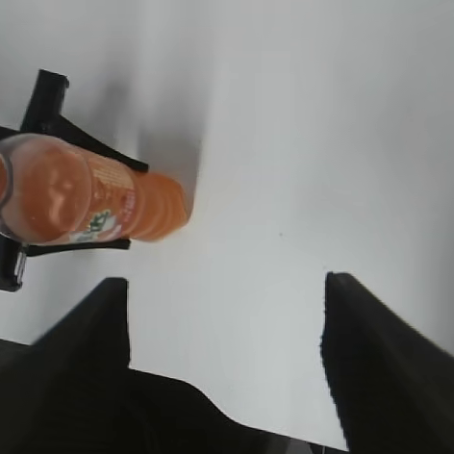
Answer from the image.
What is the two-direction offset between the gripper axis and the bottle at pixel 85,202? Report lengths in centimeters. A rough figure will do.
Left 8 centimeters; down 3 centimeters.
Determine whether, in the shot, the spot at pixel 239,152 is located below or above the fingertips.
Above.
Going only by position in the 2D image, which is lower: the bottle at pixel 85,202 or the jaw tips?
The jaw tips.
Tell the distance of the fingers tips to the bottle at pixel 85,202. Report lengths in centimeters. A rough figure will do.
16 centimeters.
